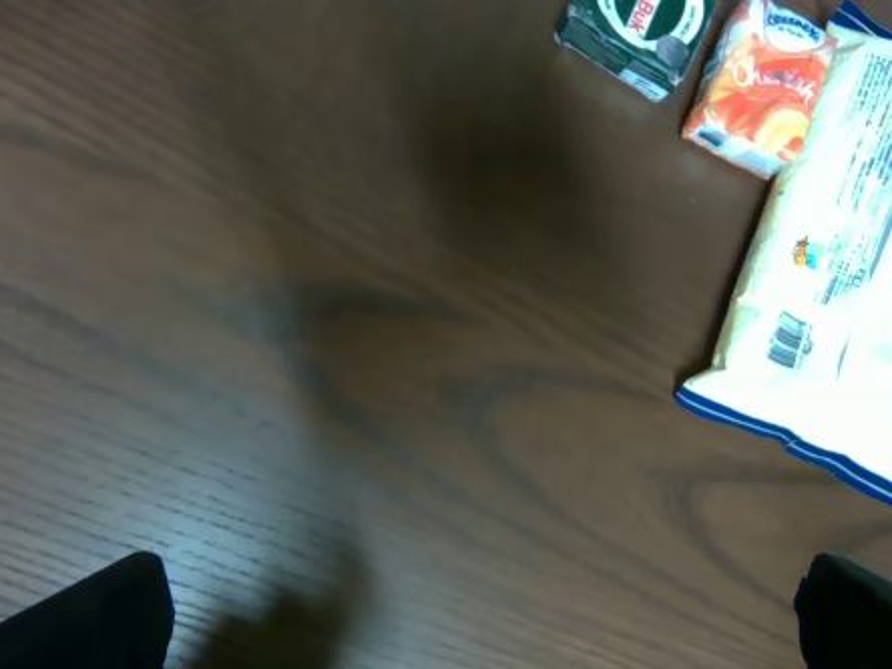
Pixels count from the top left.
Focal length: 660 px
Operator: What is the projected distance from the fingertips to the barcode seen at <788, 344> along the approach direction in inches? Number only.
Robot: 7.8
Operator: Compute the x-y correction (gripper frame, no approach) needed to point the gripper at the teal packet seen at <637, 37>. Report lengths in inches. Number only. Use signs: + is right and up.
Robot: [2.8, 3.0]
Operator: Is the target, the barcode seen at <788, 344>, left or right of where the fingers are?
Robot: right
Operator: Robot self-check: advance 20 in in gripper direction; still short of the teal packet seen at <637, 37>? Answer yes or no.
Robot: no
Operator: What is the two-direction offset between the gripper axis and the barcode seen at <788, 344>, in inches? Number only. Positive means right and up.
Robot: [5.6, -2.0]
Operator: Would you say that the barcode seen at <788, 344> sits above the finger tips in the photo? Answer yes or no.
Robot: yes
